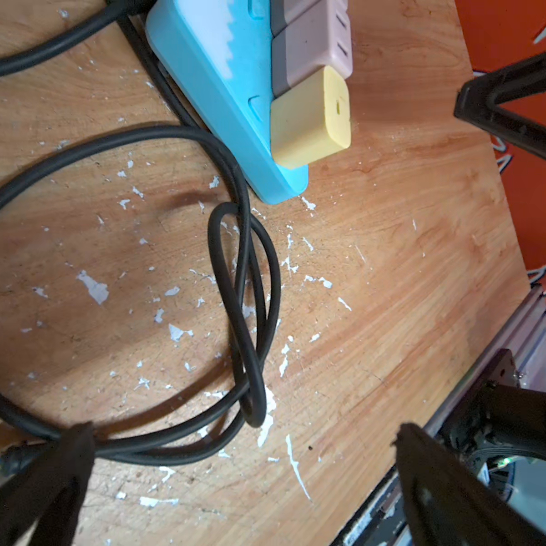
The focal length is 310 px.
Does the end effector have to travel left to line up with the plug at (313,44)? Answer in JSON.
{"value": false}
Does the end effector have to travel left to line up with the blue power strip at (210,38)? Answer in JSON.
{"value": true}
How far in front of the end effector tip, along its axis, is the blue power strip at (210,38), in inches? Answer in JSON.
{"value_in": 5.7}
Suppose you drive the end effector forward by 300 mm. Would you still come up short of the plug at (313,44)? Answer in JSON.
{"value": false}
